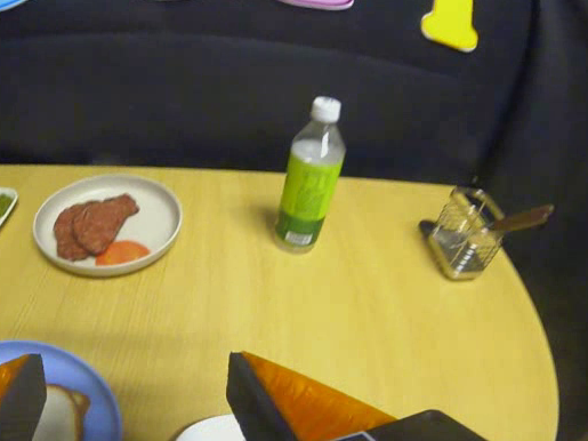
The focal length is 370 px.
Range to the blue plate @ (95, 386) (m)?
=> 0.272
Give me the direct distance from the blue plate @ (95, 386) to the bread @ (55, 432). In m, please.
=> 0.066
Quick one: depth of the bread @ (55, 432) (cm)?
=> 21.2
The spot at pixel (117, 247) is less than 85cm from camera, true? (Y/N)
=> Y
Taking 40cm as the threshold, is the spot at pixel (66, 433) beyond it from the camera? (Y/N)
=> N
